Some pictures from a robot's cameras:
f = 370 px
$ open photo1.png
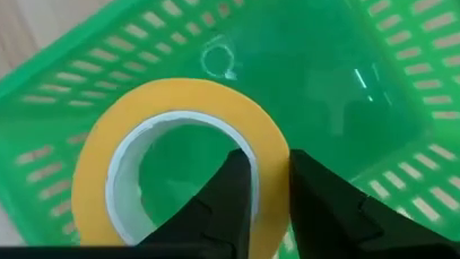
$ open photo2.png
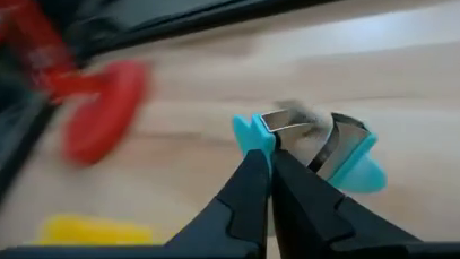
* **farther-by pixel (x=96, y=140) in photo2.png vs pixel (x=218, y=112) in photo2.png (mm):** 98
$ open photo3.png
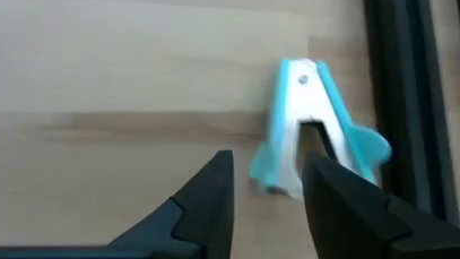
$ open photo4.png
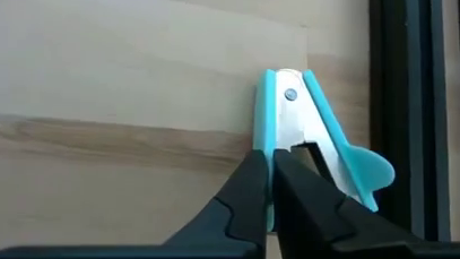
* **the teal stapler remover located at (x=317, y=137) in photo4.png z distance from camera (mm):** 129
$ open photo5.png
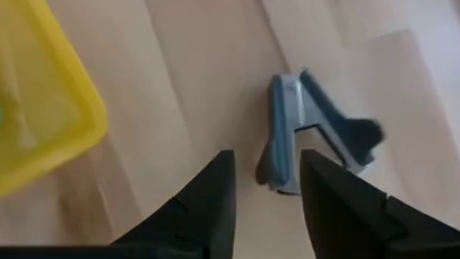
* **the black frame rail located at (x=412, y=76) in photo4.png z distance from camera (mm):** 148
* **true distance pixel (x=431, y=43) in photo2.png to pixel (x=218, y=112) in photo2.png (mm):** 174
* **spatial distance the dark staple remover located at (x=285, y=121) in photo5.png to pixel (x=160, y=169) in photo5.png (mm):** 60
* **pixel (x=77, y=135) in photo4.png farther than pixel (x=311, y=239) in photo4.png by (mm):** 49
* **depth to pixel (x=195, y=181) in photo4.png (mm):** 133
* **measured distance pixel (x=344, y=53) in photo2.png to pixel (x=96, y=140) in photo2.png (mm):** 291
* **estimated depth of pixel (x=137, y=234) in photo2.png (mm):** 229
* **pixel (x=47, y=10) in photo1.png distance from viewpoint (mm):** 169
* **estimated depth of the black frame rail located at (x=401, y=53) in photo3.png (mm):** 161
